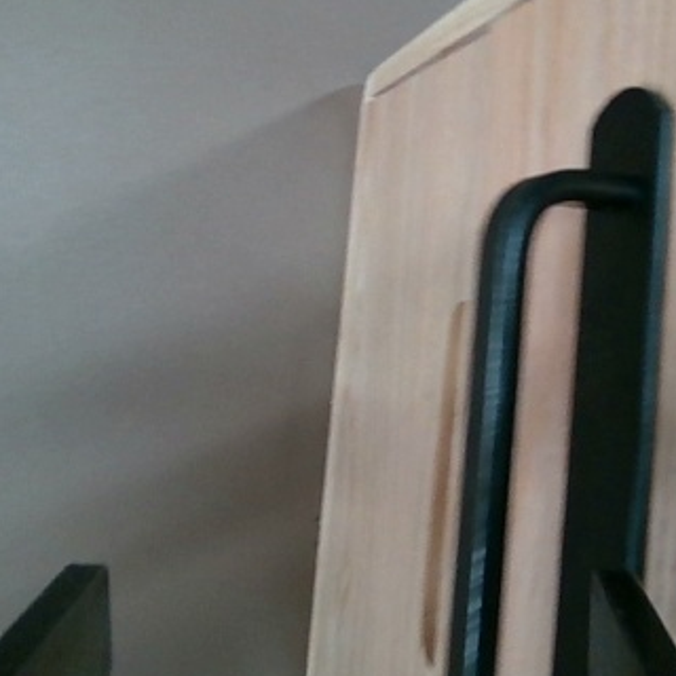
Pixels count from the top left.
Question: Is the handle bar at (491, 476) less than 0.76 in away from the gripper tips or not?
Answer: No.

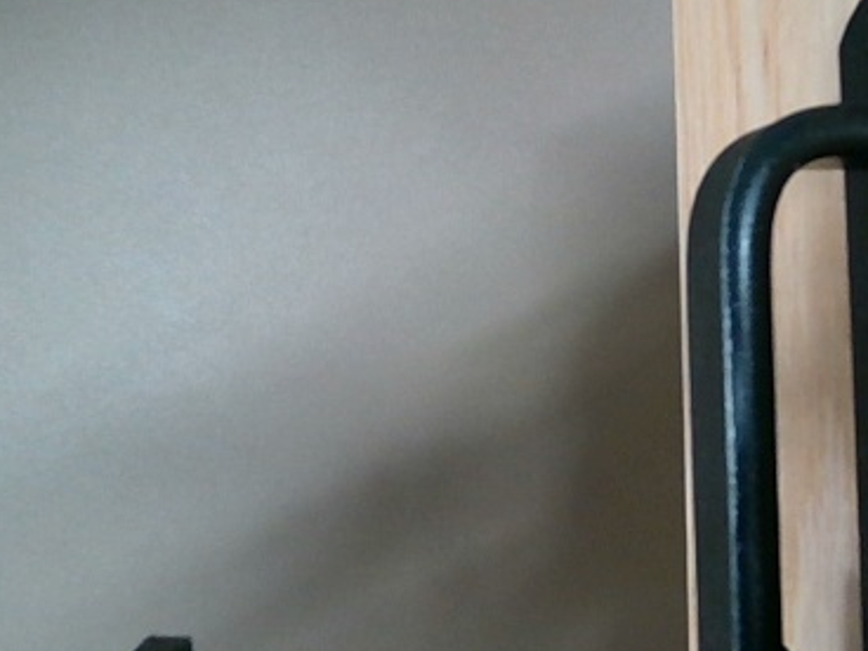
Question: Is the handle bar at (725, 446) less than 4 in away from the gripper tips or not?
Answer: Yes.

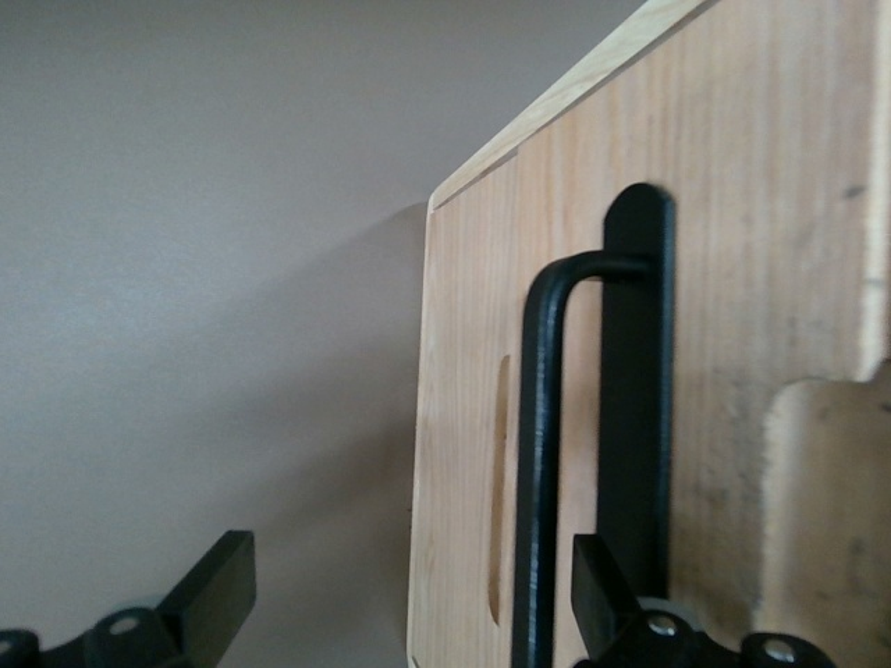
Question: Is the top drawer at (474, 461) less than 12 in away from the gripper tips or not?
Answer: Yes.

